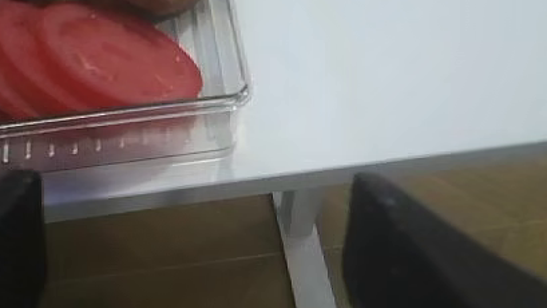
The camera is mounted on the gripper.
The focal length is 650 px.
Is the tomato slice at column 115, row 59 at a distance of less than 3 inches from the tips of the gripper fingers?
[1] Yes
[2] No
[2]
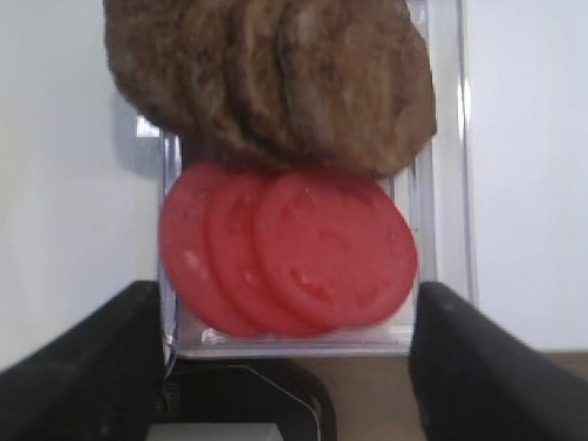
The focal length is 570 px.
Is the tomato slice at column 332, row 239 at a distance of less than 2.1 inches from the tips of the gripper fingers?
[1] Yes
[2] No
[2]
